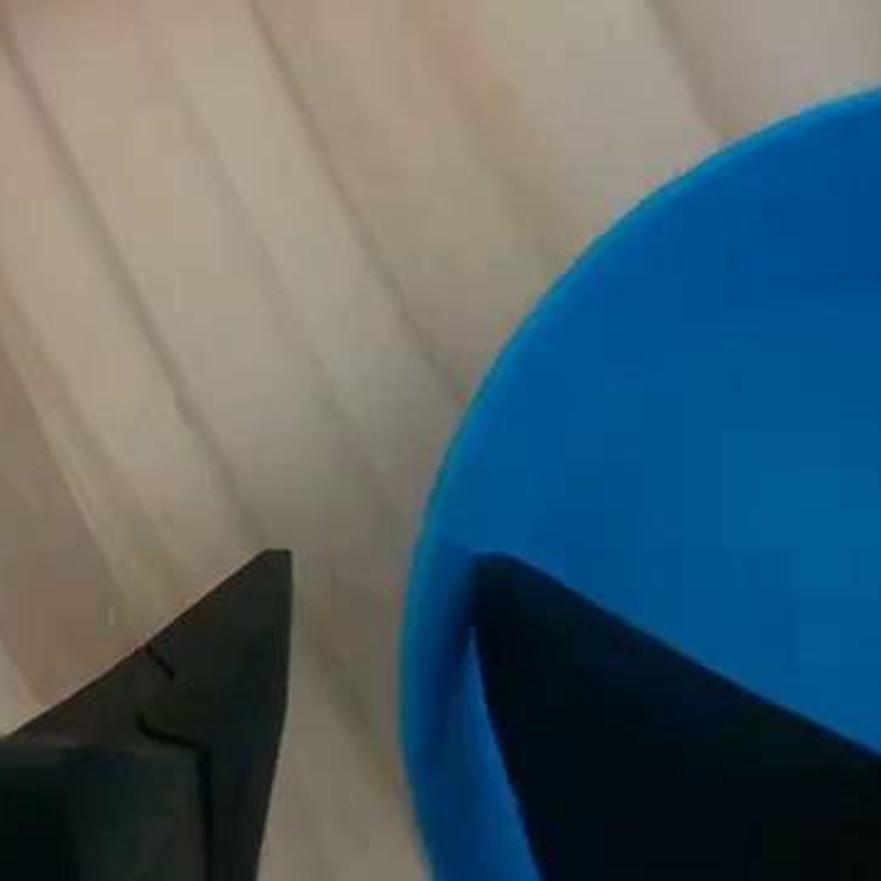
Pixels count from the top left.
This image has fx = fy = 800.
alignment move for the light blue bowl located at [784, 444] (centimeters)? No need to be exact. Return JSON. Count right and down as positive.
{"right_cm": 6, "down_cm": -1}
